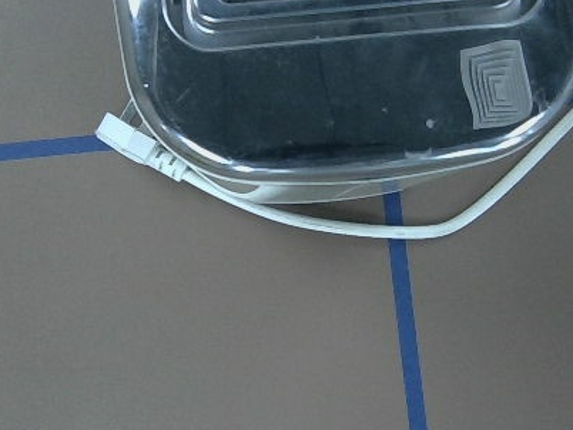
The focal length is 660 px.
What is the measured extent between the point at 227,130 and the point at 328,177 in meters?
0.036

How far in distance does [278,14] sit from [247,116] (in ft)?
0.113

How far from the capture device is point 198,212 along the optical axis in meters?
0.387

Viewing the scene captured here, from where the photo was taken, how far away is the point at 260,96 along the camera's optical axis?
206 millimetres

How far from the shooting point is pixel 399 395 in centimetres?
38.6

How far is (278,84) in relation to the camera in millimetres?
206

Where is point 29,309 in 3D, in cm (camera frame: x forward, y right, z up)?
(38.3, -14.9, -5.5)

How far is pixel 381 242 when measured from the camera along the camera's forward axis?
0.389 m

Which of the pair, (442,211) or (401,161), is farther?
(442,211)

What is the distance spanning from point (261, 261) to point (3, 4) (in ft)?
0.718

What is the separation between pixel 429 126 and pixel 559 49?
0.161 ft

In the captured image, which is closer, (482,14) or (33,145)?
(482,14)

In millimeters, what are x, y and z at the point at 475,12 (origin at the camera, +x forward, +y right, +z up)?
(211, 60, 65)

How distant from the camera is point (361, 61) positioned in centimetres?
20.6

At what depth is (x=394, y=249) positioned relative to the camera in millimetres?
389

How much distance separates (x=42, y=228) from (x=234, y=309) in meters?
0.122

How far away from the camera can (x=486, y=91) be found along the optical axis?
0.208 metres

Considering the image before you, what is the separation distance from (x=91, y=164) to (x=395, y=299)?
19.5cm

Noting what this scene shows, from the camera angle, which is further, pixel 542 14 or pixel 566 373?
pixel 566 373

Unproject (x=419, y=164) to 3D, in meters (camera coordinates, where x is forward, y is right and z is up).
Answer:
(0.210, 0.042, 0.016)

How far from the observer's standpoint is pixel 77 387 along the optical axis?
38.3 centimetres
